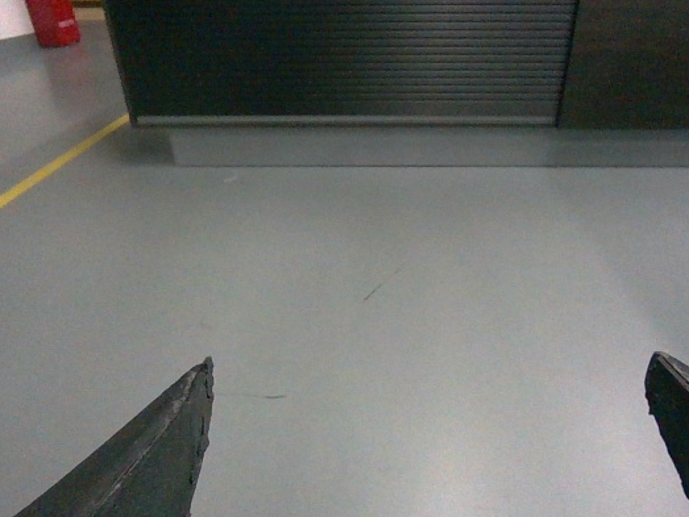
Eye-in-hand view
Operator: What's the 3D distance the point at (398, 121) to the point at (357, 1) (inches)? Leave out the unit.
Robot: 14.2
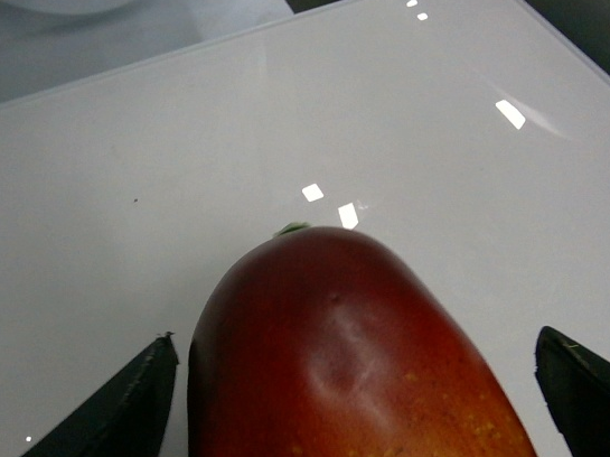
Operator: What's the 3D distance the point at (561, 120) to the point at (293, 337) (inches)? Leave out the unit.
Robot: 6.9
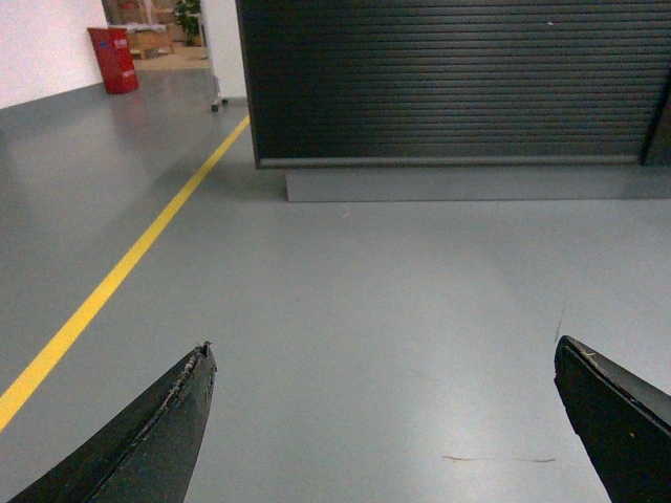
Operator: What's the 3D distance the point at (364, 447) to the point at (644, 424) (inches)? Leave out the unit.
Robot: 27.2
